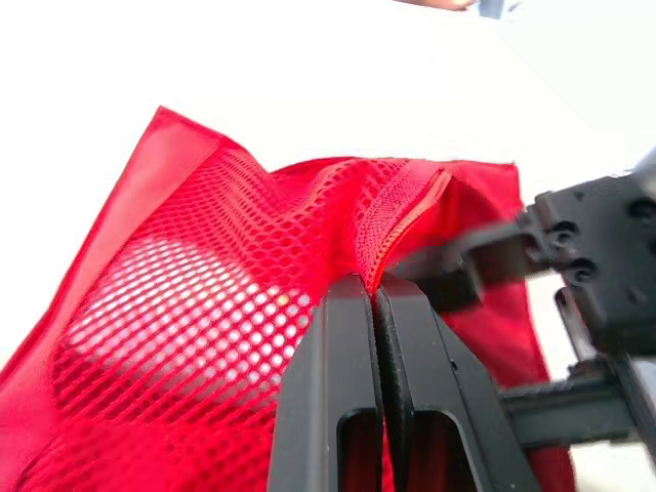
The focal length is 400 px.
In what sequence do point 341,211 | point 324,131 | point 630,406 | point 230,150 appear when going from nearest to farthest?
point 630,406
point 341,211
point 230,150
point 324,131

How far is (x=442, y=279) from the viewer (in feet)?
0.390

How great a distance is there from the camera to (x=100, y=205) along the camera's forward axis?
0.193 meters

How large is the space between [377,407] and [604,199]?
0.322 ft

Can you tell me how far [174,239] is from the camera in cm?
14.7

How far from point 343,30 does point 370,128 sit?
173mm

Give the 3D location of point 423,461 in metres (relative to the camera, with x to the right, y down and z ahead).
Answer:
(0.014, 0.032, 0.060)

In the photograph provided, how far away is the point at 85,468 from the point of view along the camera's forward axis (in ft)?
0.339

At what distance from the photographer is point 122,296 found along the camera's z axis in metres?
0.131

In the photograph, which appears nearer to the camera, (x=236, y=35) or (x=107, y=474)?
(x=107, y=474)

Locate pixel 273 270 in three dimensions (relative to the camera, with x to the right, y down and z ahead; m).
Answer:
(-0.017, 0.007, 0.123)

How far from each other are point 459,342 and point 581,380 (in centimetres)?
5.1

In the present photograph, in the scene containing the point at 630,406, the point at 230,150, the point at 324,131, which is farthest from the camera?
the point at 324,131

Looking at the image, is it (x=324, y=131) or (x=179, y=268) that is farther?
(x=324, y=131)

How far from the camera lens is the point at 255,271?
0.411 ft

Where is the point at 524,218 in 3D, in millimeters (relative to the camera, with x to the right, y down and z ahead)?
(59, -8, 121)

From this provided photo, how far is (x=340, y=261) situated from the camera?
0.118 meters

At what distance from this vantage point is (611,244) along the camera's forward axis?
109mm

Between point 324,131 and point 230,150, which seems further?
point 324,131

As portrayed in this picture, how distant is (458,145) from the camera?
0.887 ft

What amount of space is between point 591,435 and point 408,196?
72 mm

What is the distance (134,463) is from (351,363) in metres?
0.076
